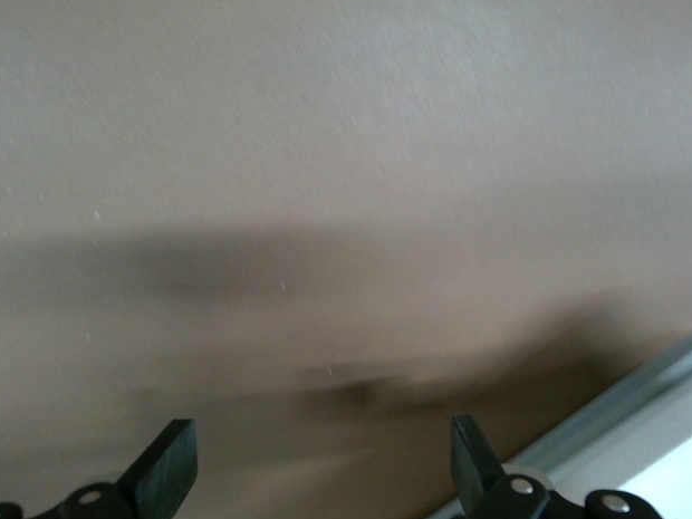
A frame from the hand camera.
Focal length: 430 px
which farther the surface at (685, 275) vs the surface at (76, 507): The surface at (685, 275)
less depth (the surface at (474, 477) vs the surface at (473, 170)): The surface at (474, 477)
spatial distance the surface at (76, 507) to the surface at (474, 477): 10 cm
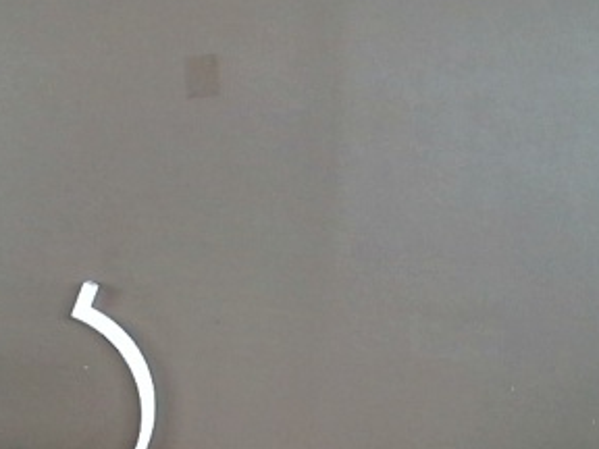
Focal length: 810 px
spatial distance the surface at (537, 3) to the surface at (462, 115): 9 cm
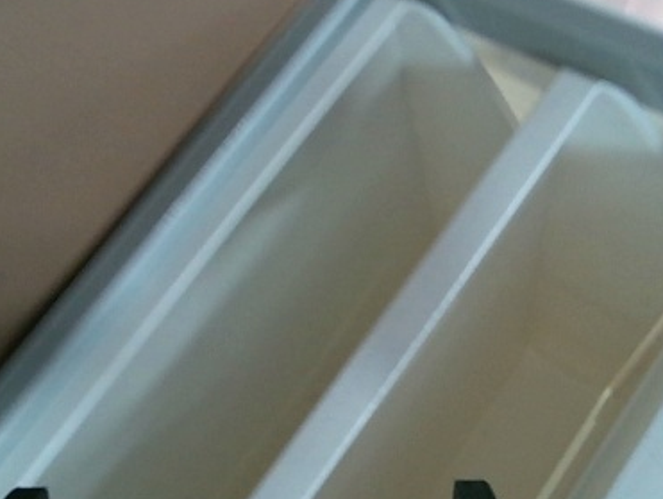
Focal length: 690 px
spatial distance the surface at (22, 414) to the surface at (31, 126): 8 cm
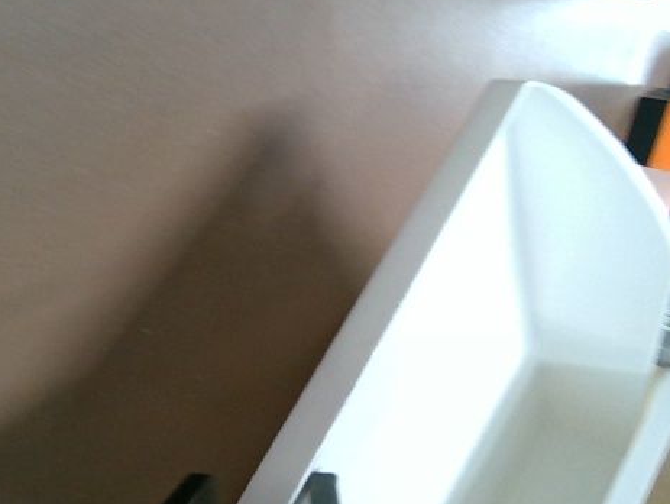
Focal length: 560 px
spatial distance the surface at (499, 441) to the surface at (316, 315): 11 cm
